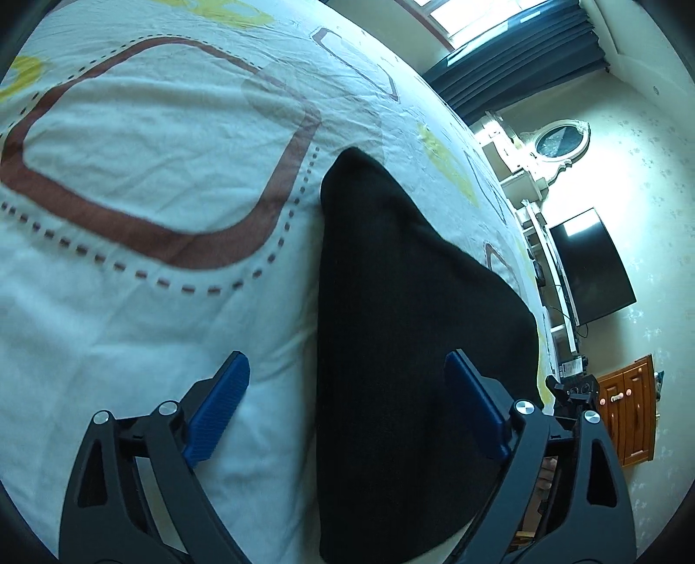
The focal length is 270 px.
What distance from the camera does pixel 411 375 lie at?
5.21 inches

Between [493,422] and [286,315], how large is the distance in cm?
10.2

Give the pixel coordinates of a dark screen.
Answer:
[590,264]

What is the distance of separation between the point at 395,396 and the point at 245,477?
0.081m

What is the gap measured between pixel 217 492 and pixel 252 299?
0.090m

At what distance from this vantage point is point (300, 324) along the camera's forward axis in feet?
0.434

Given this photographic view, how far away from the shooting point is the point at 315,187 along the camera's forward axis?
18.4 centimetres

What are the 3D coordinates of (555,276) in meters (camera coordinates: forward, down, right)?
(1.424, -0.031, 1.426)

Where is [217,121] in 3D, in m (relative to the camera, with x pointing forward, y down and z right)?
(0.145, -0.110, -0.089)

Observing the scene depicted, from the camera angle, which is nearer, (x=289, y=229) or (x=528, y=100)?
(x=289, y=229)

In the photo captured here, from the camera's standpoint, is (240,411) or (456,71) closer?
(240,411)

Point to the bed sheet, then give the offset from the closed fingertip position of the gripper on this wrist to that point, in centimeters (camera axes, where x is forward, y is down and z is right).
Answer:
[129,329], offset (-5.3, -1.6, -8.4)

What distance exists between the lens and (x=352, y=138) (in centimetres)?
25.0

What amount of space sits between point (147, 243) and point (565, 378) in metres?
1.984

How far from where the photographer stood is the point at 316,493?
3.86 inches

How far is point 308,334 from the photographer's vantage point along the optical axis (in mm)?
133

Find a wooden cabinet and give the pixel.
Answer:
(629,407)

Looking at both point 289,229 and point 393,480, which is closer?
point 393,480

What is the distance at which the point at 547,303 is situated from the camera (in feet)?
4.932

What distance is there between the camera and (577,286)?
134.0 cm
